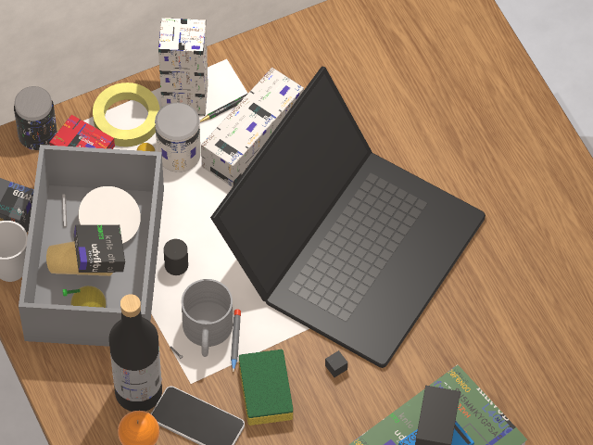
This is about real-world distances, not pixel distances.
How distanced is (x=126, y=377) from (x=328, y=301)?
15.23 inches

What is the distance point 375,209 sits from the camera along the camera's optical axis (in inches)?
159.41

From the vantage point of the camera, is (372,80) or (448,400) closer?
(448,400)

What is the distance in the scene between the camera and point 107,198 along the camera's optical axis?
4.015 meters

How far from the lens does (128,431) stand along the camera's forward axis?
3793 millimetres

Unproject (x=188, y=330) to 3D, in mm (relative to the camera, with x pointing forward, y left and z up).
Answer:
(3909, 174, -174)

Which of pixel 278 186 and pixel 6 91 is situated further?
pixel 6 91

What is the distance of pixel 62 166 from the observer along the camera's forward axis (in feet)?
13.174

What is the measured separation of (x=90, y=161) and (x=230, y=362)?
1.337 feet

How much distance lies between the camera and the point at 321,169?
4007 mm

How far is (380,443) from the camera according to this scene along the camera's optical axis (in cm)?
382.0

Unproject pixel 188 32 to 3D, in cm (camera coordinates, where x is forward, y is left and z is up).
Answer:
(399.5, 17.8, 31.2)

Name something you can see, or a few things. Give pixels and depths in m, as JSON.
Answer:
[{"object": "mug", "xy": [207, 313], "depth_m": 3.955}, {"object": "laptop", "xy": [342, 229], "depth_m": 4.029}]

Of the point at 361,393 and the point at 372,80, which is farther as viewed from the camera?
the point at 372,80

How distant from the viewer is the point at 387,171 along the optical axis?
160.86 inches

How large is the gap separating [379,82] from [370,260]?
1.179ft

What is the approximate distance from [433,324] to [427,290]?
5.7cm

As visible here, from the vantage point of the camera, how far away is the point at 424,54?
4219 millimetres
